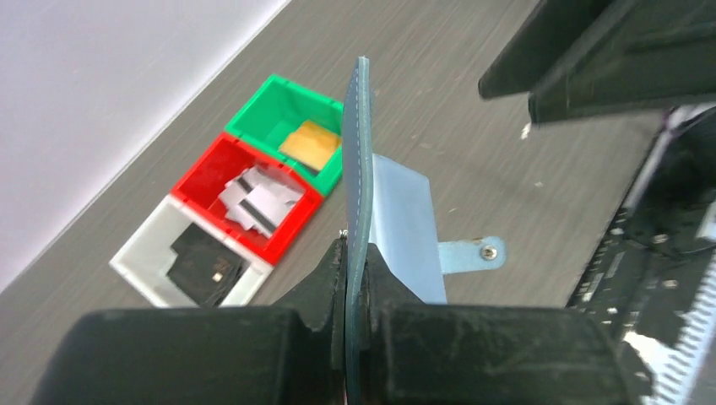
Along the viewing direction, how far away is the spot at x=154, y=236? A rough figure will do. 20 inches or so.
Could you estimate how far the spot at x=341, y=263 is from the camera? A rough figure will do. The depth is 4 inches.
what's the real distance the spot at x=443, y=184 to the spot at x=341, y=263
A rough figure will do. My estimate is 17 inches.
Estimate, in the real 3D scene, the distance from the spot at x=130, y=286 to the spot at x=80, y=232. A rough figure will do. About 6 inches apart.
How far away does the spot at x=80, y=232 sit from the point where this was shot? A rough figure will do. 24 inches, roughly.
Estimate the camera's range to the spot at x=610, y=290. A rough figure will do. Its depth is about 17 inches.
how far away is the spot at x=130, y=286 from the camera in this shot
A rough figure will do. Looks like 22 inches.
Give the depth of the spot at x=134, y=67 relative to the camera. A rough figure will do. 24 inches from the camera.
